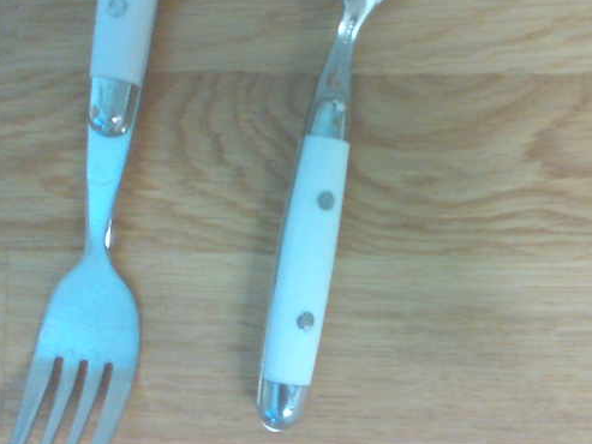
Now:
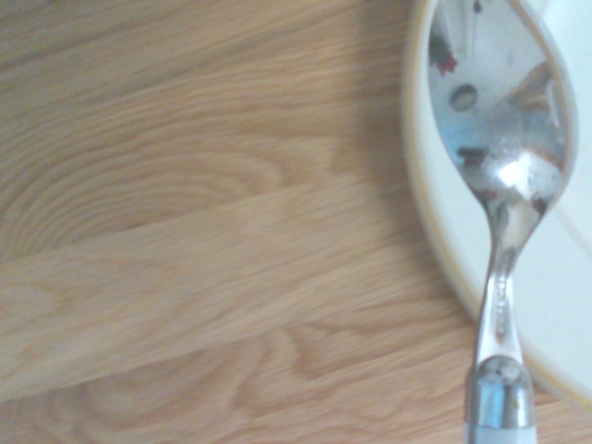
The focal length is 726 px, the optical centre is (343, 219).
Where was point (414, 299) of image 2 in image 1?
out of view
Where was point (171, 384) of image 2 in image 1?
[451, 109]
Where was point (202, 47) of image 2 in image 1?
out of view
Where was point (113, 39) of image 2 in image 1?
out of view
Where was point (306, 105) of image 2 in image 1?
out of view
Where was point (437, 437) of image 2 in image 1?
out of view
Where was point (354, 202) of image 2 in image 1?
out of view
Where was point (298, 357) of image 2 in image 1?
out of view
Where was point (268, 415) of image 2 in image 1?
[568, 179]
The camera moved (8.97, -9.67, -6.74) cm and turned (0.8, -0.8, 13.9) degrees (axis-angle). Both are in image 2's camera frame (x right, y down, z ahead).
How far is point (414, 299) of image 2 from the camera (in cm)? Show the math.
In image 1: out of view, so can't triangulate
Estimated depth ≈ 27.4 cm
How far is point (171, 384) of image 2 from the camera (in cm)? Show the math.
In image 1: (451, 109)
Lens distortion: small
Corrected for the turn = (451, 109) rotated by (-0.8, 0.8, -13.9) degrees = (433, 95)
Shift in y = 95 - 384 = -289 px
Pixels from centre = 95 - 219 = -124 px
Depth = (focal length * move down - pixels from centre * move ahead) / shift = (726 * (-9.67) - (-124) * (-6.74)) / (-289) = (-7020.42 - 835.76) / (-289) = -7856.18 / (-289) = 27.2 cm
